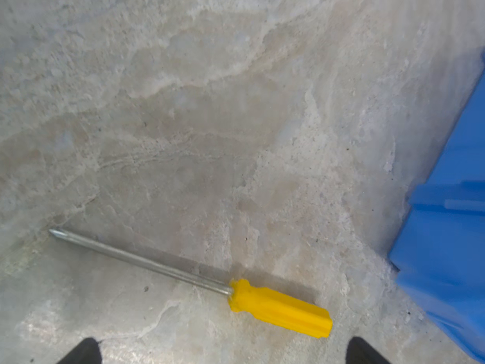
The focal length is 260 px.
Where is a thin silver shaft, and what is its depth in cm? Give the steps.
Pixel: (63, 235)
Edge pixels: (49, 230), (233, 292)
Span in the image = √((233 - 49)² + (292 - 230)²) = 194 px
Actual span ≈ 9.9 cm
Distance = focal length × actual span / span in the image = 260 × 9.9 / 194 = 13.3 cm
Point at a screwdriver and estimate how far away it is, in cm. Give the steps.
Pixel: (274, 308)
Edge pixels: (50, 233), (332, 325)
Span in the image = √((332 - 50)² + (325 - 233)²) = 297 px
Actual span ≈ 16.3 cm
Distance = focal length × actual span / span in the image = 260 × 16.3 / 297 = 14.3 cm
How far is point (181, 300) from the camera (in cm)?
14.7
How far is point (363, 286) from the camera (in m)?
0.19
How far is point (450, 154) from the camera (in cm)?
19.7
